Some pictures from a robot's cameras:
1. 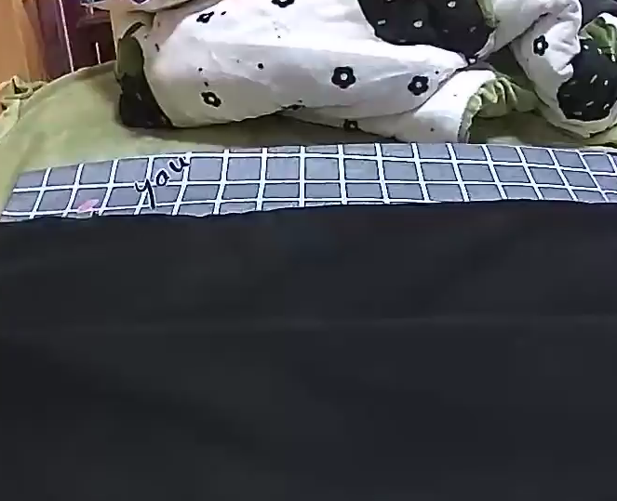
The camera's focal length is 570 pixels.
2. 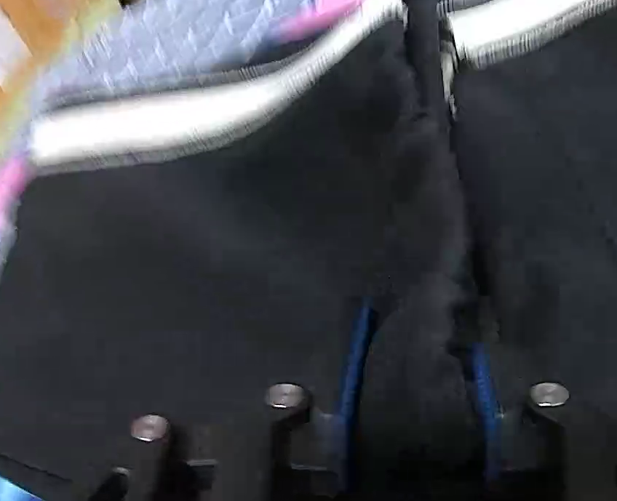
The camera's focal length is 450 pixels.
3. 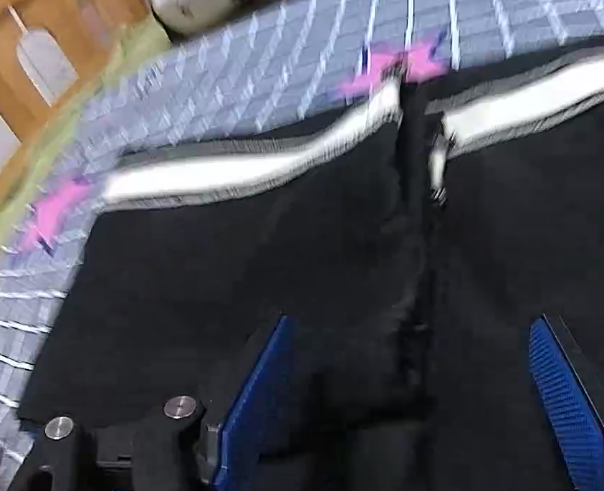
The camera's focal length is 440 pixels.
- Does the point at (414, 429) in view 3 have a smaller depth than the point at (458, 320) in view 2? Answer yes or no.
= no
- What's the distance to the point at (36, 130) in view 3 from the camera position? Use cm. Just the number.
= 78.8
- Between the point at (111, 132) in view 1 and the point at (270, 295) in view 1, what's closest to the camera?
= point at (270, 295) in view 1
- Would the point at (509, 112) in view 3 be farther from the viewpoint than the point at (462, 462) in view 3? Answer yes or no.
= yes
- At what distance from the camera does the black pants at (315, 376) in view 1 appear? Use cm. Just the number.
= 34.4
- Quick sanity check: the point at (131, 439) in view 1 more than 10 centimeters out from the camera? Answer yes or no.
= yes
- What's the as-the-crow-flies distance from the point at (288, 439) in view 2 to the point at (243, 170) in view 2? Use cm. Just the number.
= 14.0
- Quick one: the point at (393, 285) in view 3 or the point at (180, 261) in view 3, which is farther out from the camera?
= point at (180, 261) in view 3
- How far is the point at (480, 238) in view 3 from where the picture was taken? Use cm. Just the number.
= 18.1
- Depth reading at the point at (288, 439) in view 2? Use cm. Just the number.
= 8.2
